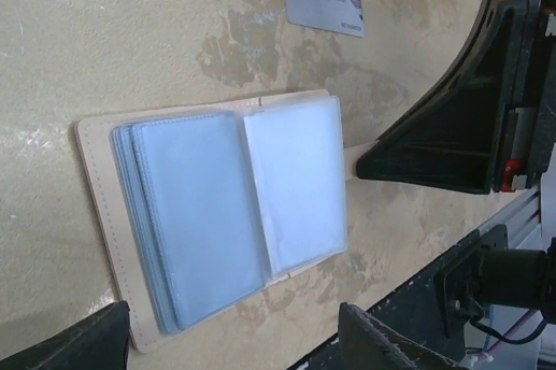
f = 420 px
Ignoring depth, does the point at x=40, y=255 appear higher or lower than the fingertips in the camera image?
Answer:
higher
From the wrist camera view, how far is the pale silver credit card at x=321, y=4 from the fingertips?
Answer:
22.2 centimetres
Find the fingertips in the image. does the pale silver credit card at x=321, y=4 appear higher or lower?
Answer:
higher
